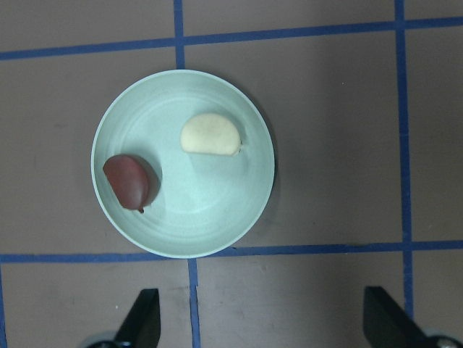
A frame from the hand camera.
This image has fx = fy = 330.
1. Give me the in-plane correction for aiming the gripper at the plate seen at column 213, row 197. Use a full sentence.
The in-plane displacement between the gripper axis and the plate amounts to 3.6 centimetres to the left and 0.9 centimetres up.
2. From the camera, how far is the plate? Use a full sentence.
The plate is at a depth of 37.9 centimetres.
